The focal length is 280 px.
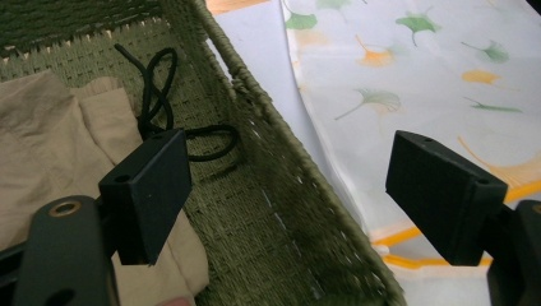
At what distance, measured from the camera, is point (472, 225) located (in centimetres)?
7.1

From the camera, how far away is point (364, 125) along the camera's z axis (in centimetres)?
29.5

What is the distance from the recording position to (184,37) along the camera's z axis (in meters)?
0.297

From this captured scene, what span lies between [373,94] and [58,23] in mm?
364

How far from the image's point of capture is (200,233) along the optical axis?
23.1 centimetres

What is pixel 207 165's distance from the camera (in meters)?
0.259

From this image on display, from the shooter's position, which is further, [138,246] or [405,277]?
[405,277]

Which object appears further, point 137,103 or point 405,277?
point 137,103

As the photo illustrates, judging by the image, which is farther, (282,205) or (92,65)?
(92,65)

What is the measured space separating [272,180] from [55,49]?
29.0 cm

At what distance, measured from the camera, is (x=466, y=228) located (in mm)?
72

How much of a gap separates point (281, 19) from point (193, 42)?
159mm

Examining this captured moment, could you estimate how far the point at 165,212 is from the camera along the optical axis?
8.1cm

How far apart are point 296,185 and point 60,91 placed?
7.87 inches

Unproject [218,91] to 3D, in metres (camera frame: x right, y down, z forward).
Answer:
(-0.046, -0.056, 0.248)

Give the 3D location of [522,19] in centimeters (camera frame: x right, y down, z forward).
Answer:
(38.0, -20.1, 41.6)

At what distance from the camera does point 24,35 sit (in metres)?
0.300
